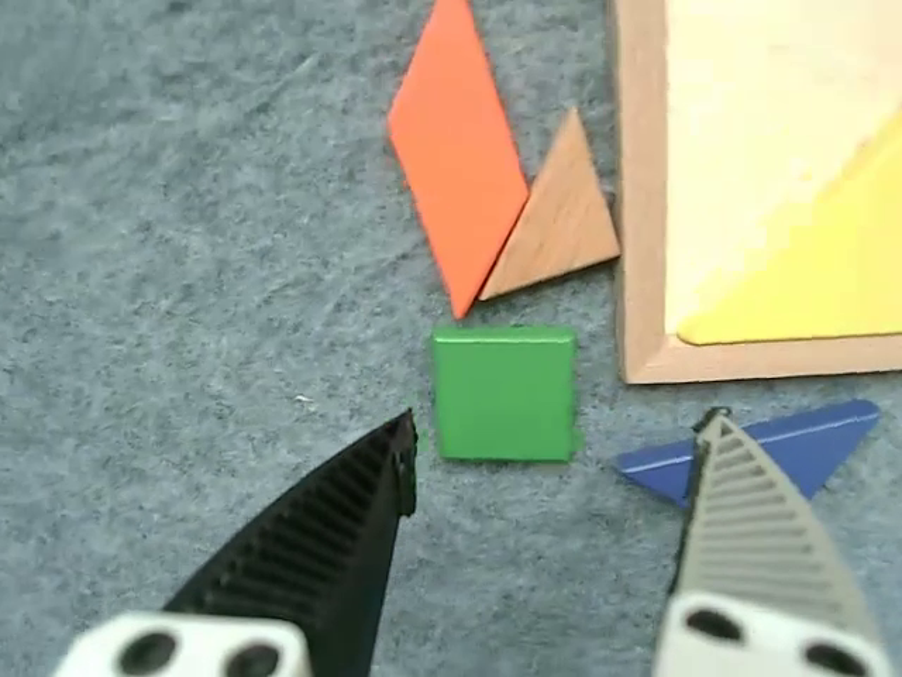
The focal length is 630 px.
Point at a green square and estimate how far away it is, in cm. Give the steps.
Position in the image: (502, 392)
Edges: (434, 394), (574, 394)
Size in pixels = 574 - 434 = 140 px
Actual size ≈ 3.5 cm
Depth = focal length * actual size / size in pixels = 630 * 3.5 / 140 = 15.8 cm
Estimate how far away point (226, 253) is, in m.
0.160
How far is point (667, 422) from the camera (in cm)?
17.0
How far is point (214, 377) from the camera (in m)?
0.172
